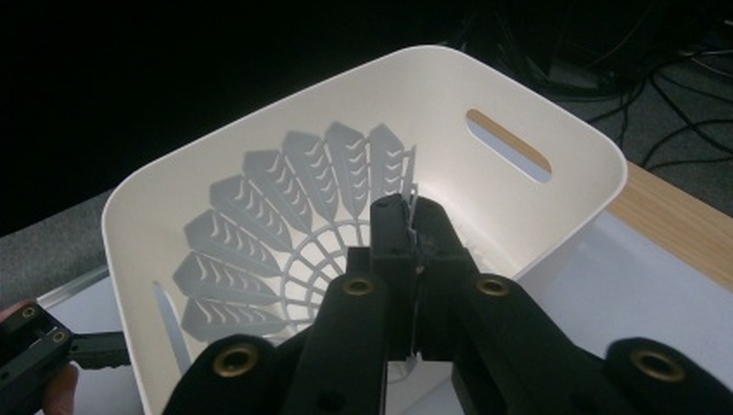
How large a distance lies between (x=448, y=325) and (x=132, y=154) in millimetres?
1303

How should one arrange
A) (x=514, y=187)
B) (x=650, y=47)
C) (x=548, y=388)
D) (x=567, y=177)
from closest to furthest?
(x=548, y=388)
(x=567, y=177)
(x=514, y=187)
(x=650, y=47)

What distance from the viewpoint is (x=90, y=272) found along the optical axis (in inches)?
45.27

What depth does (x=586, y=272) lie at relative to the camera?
0.316 m

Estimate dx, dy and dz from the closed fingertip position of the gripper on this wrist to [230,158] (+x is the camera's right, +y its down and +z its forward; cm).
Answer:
(-10.2, -4.0, 14.8)

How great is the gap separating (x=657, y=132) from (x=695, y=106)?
0.199m

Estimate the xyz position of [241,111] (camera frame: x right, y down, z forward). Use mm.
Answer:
(-409, -313, 1232)

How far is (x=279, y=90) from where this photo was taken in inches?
49.33

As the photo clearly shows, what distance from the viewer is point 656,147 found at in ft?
3.996

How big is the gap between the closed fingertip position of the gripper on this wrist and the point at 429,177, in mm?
263

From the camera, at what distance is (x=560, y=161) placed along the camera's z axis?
24.2 cm

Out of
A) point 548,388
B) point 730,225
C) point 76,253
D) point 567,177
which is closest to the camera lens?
point 548,388

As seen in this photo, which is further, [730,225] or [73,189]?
[73,189]

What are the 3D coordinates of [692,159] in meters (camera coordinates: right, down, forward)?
(1.024, -0.147, 1.170)

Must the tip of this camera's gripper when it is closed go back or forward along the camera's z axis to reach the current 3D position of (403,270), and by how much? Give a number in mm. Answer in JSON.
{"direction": "back", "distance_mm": 33}

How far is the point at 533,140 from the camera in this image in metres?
0.253

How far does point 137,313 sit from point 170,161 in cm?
9.7

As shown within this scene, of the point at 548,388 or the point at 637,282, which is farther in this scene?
the point at 637,282

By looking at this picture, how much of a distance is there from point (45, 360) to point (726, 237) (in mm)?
518

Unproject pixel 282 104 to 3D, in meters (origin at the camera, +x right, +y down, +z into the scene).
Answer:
(-0.057, -0.070, 0.258)

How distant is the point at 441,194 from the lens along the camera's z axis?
366mm

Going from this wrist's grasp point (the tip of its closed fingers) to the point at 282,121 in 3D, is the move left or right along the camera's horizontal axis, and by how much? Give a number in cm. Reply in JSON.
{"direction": "left", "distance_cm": 6.8}

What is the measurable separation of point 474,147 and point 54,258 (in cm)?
142.4

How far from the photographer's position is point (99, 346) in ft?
0.623

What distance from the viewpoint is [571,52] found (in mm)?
1330

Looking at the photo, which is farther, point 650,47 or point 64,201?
point 650,47

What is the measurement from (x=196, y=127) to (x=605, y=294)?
119.2 cm
